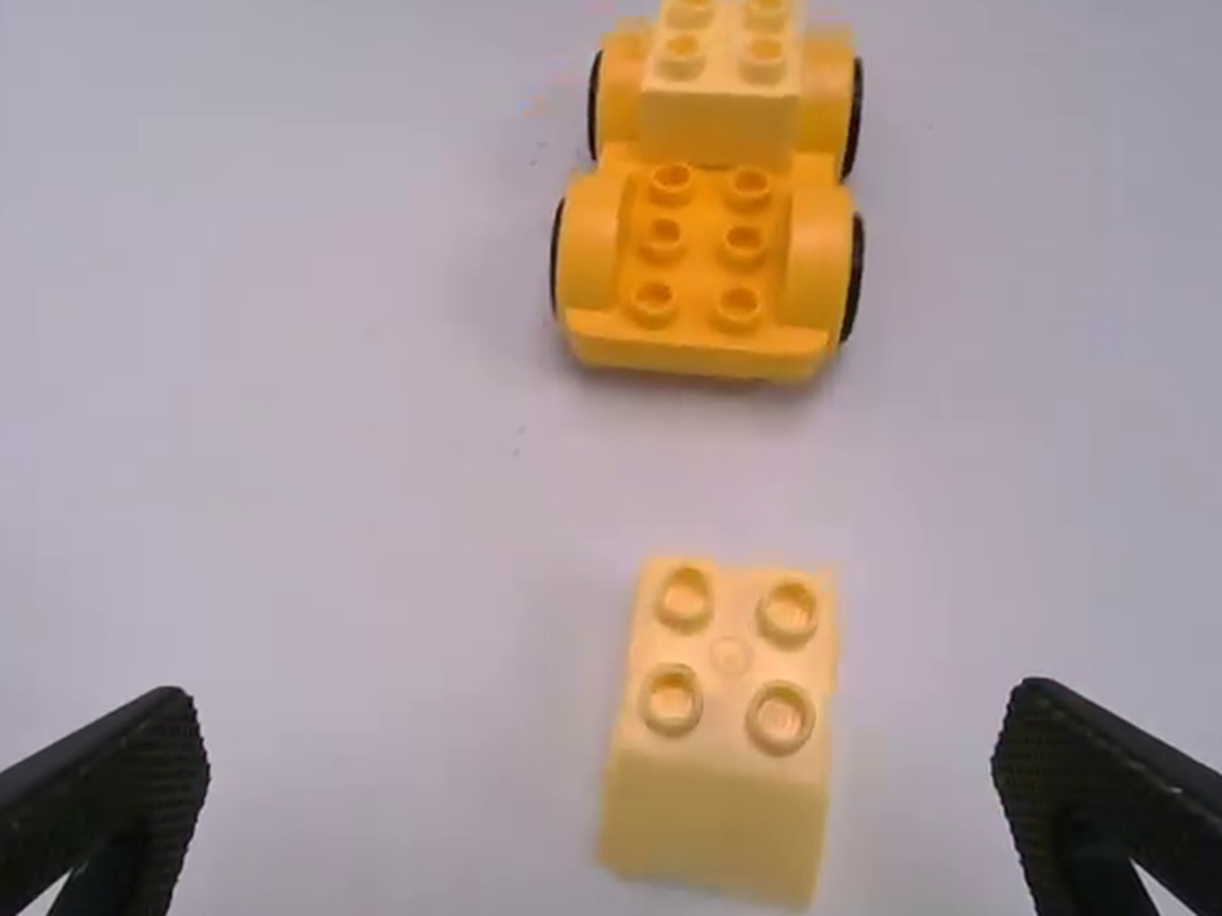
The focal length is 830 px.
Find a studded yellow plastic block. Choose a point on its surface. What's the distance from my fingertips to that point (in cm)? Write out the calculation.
Where the fingertips would meet: at (602, 732), depth ≈ 9.5 cm
Studded yellow plastic block: at (719, 751), depth ≈ 11.9 cm
Ahead = object depth − fingertip depth = 11.9 − 9.5 = 2.4 cm
Right of the fingertips ≈ 1.7 cm
Down from the fingertips ≈ 1.2 cm
Distance = √(ahead² + right² + down²) = √(2.4² + 1.7² + 1.2²) = 3.2 cm
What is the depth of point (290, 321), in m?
0.194
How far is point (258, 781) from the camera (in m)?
0.143
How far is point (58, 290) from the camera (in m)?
0.205
